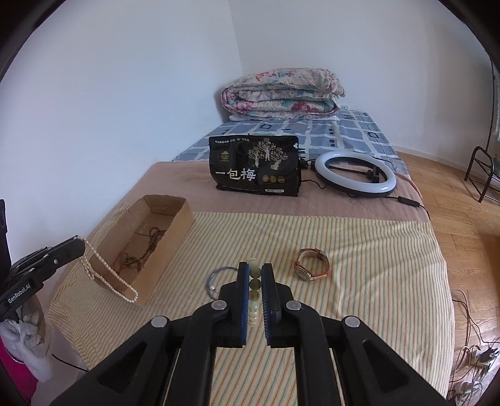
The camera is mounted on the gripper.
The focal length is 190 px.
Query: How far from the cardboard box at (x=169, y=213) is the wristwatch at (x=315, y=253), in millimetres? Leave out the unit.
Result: 368
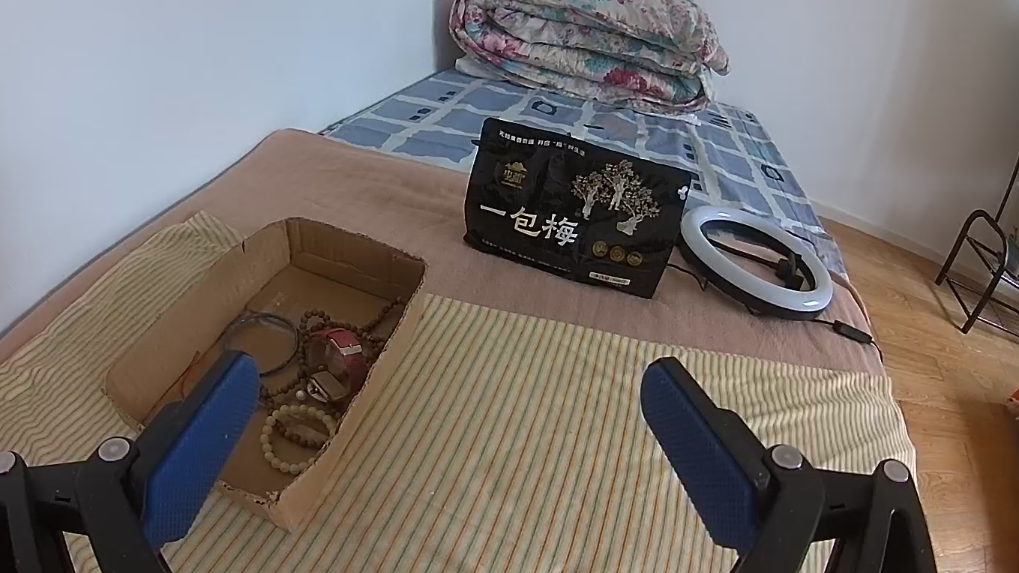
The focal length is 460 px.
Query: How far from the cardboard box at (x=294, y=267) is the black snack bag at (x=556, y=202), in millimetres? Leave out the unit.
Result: 291
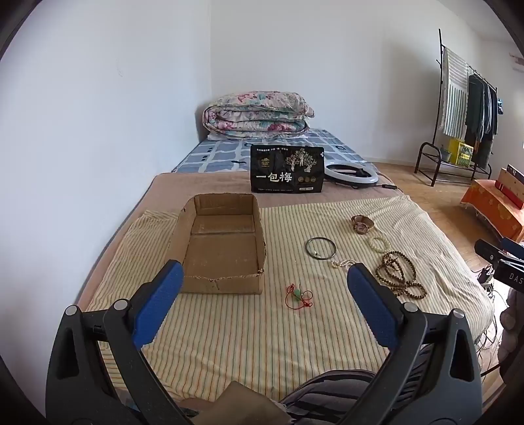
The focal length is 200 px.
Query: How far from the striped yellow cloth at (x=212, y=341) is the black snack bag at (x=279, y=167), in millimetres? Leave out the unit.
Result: 512
